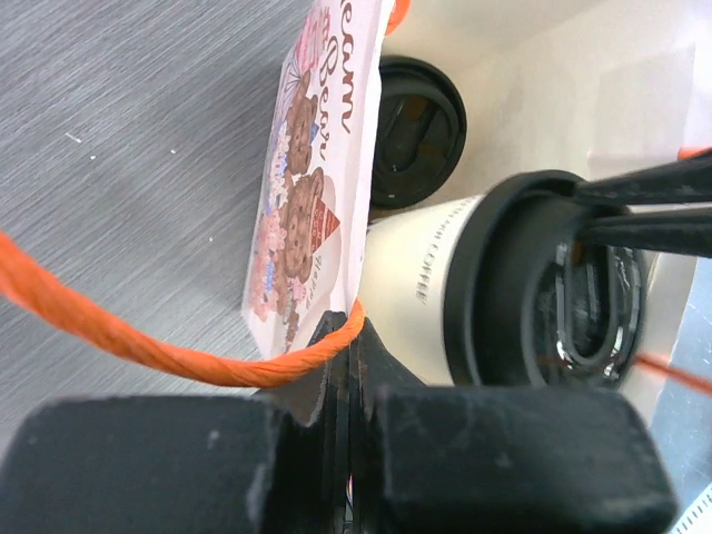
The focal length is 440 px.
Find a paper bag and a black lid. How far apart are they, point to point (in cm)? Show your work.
Paper bag: at (313, 214), depth ≈ 18.1 cm
Black lid: at (421, 114), depth ≈ 24.8 cm
Difference in the image plane ≈ 8.5 cm
Depth difference = 24.8 - 18.1 = 6.7 cm
Straight-line distance = sqrt(difference in the image plane^2 + depth difference^2) = sqrt(8.5^2 + 6.7^2) = 10.8 cm
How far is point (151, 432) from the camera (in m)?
0.032
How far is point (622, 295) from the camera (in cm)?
14.0
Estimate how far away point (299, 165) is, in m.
0.211
